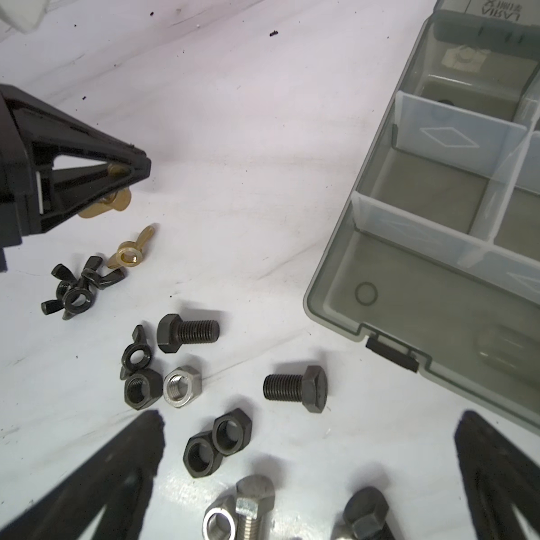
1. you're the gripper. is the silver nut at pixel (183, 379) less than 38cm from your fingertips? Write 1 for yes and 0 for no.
1
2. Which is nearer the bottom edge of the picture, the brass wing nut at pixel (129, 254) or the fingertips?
the fingertips
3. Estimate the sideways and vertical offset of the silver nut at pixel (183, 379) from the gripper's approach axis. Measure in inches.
left: 3.8, down: 3.5
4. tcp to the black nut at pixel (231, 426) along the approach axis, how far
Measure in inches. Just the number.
3.1
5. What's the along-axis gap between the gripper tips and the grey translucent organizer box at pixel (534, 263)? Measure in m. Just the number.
0.067
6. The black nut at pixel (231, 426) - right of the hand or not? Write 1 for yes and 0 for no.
0
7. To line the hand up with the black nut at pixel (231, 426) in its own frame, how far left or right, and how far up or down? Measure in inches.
left: 2.2, down: 4.1
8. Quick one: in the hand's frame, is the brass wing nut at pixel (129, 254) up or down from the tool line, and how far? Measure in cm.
down: 2.2
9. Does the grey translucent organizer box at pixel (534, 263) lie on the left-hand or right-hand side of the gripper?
right
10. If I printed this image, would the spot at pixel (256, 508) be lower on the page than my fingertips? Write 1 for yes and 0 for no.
1
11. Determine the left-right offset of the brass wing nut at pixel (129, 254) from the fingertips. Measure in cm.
left: 15.4
